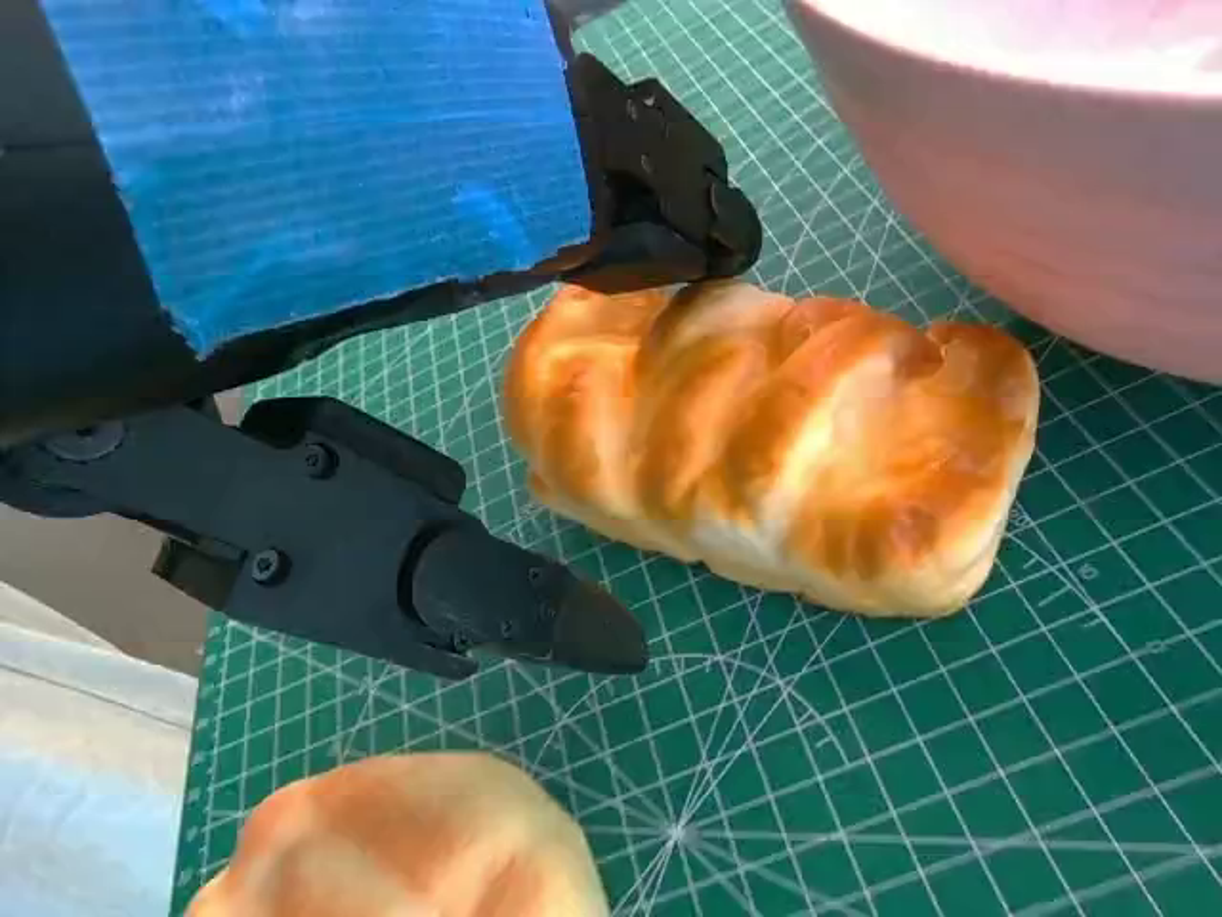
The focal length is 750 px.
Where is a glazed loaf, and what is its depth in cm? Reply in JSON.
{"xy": [774, 440], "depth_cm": 13.8}
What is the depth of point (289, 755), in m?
0.186
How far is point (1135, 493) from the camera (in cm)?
14.1
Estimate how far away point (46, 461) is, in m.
0.064
